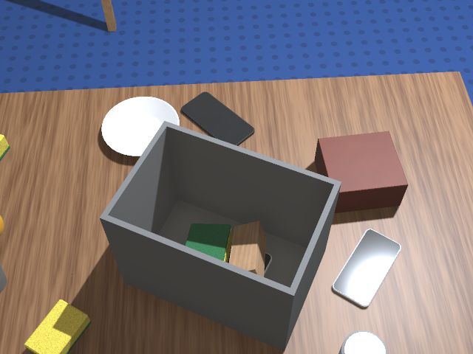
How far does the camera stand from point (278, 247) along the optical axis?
1.076 metres

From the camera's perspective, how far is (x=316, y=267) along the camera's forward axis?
39.77 inches

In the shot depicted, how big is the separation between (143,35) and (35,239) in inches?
56.83

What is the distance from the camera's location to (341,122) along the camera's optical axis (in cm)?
124.8

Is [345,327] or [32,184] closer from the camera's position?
[345,327]

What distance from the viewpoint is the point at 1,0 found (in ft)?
8.208

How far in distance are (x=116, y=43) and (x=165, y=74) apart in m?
0.263

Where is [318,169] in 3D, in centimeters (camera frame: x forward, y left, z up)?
(115.6, -15.9, 1.5)

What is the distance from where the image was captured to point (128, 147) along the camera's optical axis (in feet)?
3.950

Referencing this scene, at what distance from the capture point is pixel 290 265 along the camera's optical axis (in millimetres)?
1056

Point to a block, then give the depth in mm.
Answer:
(249,248), 980 mm

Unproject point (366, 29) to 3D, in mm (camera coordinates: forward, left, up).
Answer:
(2378, -516, 587)

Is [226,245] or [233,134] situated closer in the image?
[226,245]

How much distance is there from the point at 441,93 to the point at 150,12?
1.491 meters

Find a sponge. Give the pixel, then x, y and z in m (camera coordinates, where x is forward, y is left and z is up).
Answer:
[58, 330], at (0.962, 0.286, -0.248)

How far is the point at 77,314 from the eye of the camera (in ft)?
3.208

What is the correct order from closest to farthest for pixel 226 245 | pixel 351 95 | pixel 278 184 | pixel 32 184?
1. pixel 278 184
2. pixel 226 245
3. pixel 32 184
4. pixel 351 95

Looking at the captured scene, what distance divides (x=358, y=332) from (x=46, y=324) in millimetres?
495

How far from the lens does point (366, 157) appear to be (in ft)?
3.626
